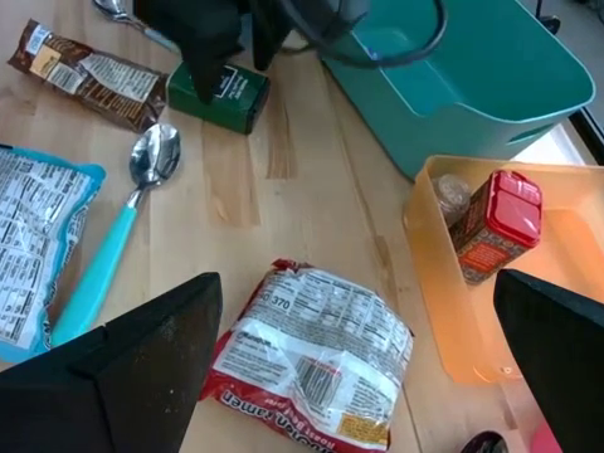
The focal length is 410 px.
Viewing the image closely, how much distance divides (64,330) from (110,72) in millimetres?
246

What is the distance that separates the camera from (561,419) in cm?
8.0

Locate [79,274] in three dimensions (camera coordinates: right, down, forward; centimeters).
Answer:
(-15.5, 3.4, 29.9)

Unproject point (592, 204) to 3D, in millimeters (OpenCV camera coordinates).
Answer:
(324, -25, 435)

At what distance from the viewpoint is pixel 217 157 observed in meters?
0.38

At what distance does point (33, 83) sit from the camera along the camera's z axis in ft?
1.22

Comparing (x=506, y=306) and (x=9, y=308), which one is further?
(x=9, y=308)

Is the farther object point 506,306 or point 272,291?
point 272,291

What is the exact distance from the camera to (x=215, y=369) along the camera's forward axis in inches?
10.50

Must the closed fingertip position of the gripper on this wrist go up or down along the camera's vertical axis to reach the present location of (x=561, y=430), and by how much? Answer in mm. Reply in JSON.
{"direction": "down", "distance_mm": 24}

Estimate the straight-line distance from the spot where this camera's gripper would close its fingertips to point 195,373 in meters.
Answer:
0.05

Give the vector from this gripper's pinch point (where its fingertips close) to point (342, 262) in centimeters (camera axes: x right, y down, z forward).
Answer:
(1.7, 1.3, 24.3)

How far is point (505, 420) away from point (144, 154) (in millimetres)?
359

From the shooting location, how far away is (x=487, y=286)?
370mm

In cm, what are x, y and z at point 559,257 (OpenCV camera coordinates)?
(26.7, 3.2, 40.8)

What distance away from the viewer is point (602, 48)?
2.57m

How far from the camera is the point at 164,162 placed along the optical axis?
345 millimetres

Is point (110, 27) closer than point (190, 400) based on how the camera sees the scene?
No

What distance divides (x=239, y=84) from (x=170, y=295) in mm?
333

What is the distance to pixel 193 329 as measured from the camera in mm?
89

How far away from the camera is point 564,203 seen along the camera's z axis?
438 mm

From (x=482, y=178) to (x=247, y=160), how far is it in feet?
0.71

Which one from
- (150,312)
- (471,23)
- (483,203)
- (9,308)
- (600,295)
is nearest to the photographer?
(150,312)

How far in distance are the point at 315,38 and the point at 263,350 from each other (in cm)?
22.0

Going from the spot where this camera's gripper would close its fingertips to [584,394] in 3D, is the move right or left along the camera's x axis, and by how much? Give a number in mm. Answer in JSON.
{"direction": "right", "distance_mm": 34}

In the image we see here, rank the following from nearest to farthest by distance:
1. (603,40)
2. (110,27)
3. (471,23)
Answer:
(110,27) → (471,23) → (603,40)

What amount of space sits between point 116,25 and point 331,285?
1.170 ft
